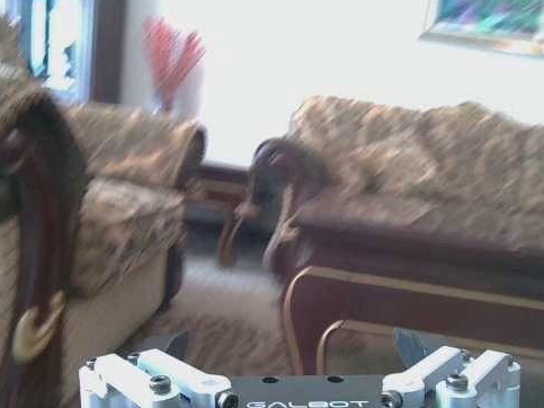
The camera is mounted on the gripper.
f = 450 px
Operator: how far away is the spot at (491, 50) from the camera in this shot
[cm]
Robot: Close to 270 cm.
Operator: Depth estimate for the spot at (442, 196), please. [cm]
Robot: About 223 cm.
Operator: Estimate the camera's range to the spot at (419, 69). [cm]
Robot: Estimated at 275 cm.
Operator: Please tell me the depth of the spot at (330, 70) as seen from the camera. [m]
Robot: I'd estimate 2.80 m.
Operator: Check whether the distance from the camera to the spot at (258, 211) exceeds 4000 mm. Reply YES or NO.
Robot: NO.
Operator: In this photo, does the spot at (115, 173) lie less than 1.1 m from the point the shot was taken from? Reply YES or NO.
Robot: NO.
